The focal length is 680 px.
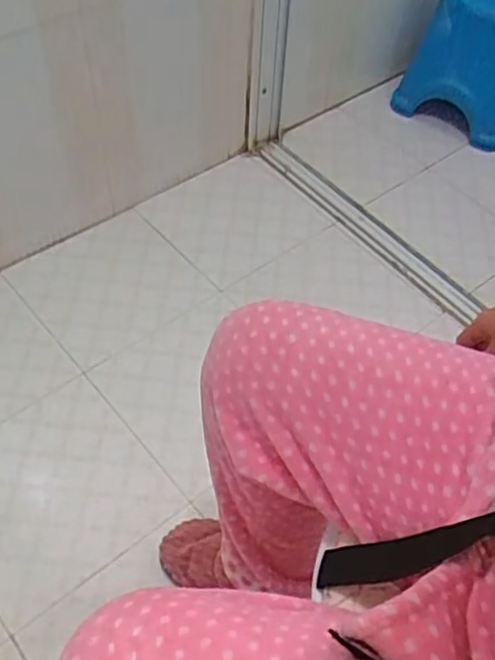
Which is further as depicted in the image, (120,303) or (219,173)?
(219,173)

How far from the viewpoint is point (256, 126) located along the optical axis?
5.099 ft

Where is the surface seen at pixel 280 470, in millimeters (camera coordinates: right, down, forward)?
(29, 122, 586)

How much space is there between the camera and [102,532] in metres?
1.007

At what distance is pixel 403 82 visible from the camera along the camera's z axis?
1649mm

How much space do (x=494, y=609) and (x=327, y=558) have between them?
0.212 meters

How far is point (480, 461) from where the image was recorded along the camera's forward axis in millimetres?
495

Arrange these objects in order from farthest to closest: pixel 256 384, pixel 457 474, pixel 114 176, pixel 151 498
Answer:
1. pixel 114 176
2. pixel 151 498
3. pixel 256 384
4. pixel 457 474

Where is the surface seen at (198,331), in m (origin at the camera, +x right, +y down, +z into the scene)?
(-0.089, 0.004, 1.239)

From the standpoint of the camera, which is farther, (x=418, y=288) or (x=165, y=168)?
(x=165, y=168)

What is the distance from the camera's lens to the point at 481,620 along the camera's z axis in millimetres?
388

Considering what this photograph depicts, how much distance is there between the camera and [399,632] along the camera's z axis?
380 mm

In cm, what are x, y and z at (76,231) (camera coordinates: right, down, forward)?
(-34.5, -20.0, 138.3)

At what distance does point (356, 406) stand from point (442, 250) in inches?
37.98

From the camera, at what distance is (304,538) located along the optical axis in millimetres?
719

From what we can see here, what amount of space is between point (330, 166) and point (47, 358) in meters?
0.765

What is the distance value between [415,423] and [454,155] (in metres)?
1.214

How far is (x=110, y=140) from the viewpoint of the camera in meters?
1.413

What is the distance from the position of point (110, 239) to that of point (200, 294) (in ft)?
0.746

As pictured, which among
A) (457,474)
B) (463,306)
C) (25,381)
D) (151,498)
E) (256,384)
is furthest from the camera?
(463,306)

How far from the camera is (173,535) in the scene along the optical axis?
96.8 centimetres

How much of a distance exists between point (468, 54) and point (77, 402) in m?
1.157

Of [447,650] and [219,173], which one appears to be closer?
[447,650]
